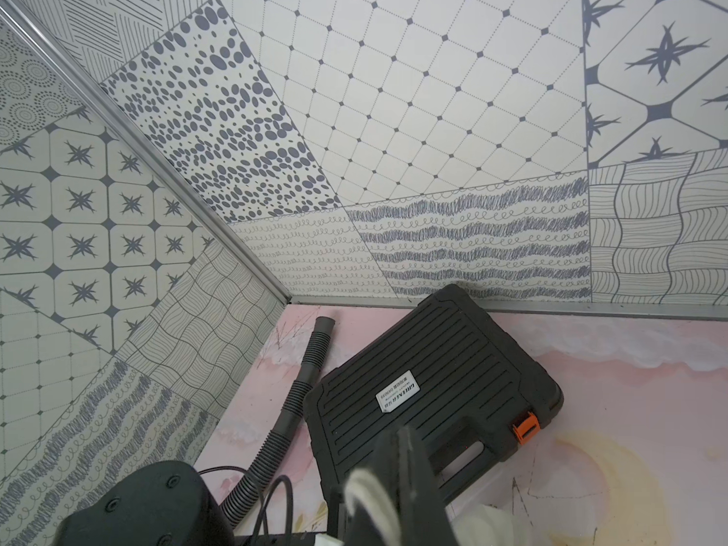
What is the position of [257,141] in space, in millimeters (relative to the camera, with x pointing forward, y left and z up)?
(609, 188, 222)

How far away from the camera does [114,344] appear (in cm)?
70.7

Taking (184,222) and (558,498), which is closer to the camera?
(558,498)

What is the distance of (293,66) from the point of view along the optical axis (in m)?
0.467

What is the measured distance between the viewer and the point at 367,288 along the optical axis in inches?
32.78

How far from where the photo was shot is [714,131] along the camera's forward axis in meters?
0.318

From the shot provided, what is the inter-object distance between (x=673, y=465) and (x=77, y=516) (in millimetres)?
577

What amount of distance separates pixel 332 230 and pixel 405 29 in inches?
15.79

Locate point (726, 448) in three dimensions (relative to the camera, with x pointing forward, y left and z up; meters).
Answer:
(0.366, -0.445, -0.202)

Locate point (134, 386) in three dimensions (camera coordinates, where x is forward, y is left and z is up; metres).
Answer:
(0.732, 0.468, -0.218)

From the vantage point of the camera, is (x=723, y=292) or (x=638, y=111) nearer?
(x=638, y=111)

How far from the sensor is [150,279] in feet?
2.492

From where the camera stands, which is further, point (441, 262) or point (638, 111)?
point (441, 262)

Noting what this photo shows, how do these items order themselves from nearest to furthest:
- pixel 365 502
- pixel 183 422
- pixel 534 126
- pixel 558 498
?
pixel 365 502
pixel 534 126
pixel 558 498
pixel 183 422

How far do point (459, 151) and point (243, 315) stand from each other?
2.375 feet

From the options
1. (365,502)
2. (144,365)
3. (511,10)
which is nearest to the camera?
(365,502)

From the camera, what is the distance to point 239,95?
547mm

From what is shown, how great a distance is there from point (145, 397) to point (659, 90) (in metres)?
0.983

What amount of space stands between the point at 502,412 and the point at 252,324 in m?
0.724

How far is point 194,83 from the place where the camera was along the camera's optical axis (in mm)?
568

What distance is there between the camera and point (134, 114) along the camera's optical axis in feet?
2.274

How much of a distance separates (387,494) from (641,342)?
595 millimetres

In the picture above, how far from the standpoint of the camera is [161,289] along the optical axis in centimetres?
77.7
